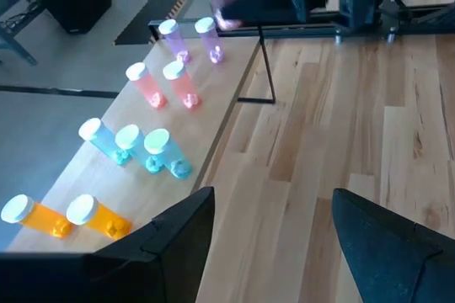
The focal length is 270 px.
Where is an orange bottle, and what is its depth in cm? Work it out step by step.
Position in the image: (24, 211)
Opposite edges: (34, 228), (41, 205)
Size in pixels = sqrt((41 - 34)^2 + (228 - 205)^2) = 24 px
Physical size ≈ 2.4 cm
Distance from the camera = focal length * physical size / size in pixels = 270 * 2.4 / 24 = 27.0 cm
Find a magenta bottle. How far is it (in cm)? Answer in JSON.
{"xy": [168, 28], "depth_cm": 39.1}
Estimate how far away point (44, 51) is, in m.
2.869
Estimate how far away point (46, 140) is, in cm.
201.2
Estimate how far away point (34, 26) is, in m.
3.274
